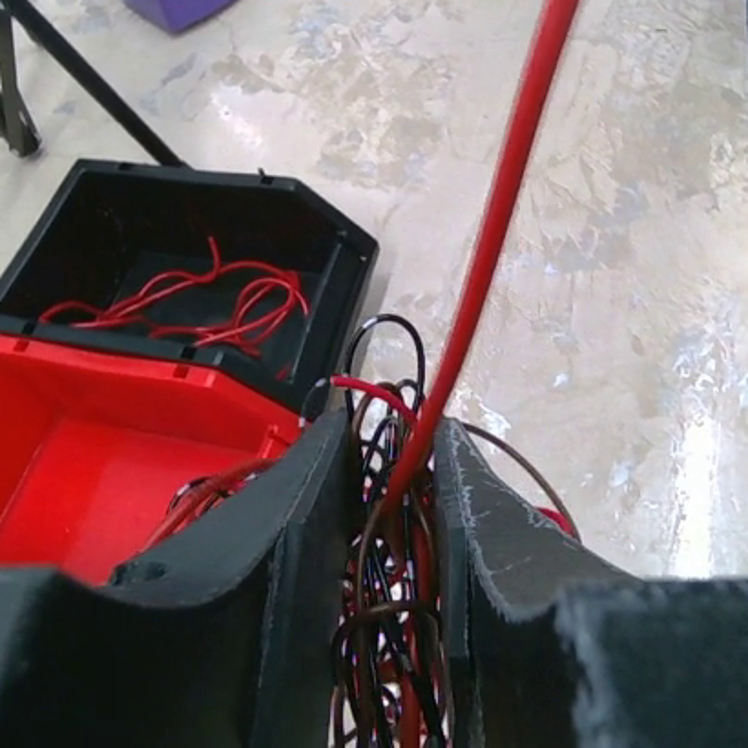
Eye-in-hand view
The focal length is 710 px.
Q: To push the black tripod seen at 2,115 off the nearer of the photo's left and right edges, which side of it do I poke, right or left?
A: right
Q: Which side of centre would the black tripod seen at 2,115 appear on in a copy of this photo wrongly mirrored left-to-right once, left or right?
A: right
